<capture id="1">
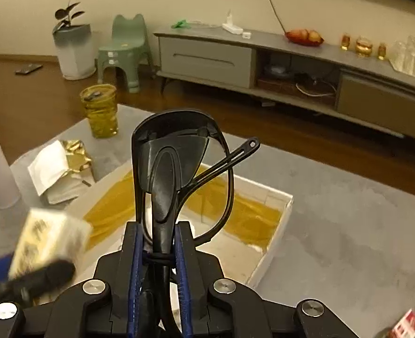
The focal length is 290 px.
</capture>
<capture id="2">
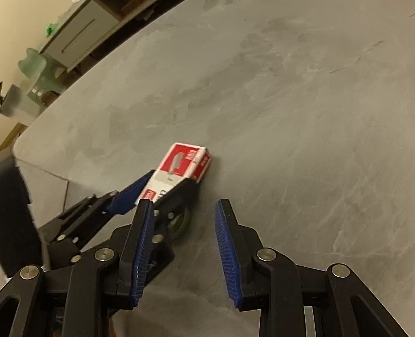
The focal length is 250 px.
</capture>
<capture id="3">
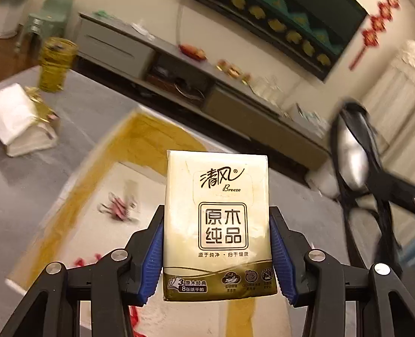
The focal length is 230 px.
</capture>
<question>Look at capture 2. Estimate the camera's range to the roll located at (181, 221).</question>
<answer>Somewhere near 22.3 centimeters.</answer>
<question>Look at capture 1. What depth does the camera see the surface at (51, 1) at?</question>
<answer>It's about 217.4 centimeters away.</answer>
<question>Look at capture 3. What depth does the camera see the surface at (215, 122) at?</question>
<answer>161.8 centimeters.</answer>
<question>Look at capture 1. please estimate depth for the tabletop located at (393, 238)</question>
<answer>I'd estimate 43.6 centimeters.</answer>
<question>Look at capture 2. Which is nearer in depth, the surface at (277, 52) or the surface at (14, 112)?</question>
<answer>The surface at (277, 52) is nearer the lens.</answer>
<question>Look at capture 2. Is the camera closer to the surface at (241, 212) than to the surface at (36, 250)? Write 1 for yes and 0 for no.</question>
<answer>0</answer>
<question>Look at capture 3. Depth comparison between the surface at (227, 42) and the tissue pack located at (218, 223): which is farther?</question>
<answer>That's the surface at (227, 42).</answer>
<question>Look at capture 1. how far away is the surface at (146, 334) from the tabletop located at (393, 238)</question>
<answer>Roughly 49.9 centimeters.</answer>
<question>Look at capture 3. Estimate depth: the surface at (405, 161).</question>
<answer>The depth is 145.0 centimeters.</answer>
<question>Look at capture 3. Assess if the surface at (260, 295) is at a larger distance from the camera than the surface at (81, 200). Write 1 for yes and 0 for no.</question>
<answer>0</answer>
